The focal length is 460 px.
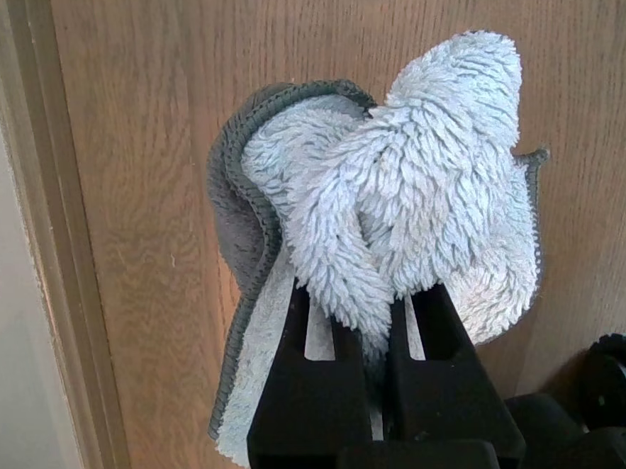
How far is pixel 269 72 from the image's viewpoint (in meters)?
0.416

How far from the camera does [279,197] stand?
4.80 inches

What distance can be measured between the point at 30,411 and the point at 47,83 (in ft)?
0.995

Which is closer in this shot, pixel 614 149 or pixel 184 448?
pixel 614 149

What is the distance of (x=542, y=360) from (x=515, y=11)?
382 millimetres

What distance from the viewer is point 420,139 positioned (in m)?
0.099

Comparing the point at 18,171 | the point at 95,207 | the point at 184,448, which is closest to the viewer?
the point at 18,171

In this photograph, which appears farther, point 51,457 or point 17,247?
point 51,457

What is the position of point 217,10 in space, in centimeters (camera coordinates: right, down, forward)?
(-8.1, -18.9, 39.6)

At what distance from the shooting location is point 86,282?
0.476 m

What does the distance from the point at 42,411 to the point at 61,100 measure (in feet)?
0.989

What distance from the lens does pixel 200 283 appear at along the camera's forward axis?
0.503 metres

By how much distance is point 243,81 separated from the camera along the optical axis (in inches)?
16.50

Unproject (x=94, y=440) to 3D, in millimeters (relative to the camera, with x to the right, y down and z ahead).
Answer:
(-258, 244, 545)

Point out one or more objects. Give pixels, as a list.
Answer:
- small fluffy pale-grey terry cloth [405, 186]

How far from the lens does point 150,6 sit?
1.294 feet

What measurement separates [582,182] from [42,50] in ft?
1.652

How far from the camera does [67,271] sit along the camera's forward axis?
0.444m
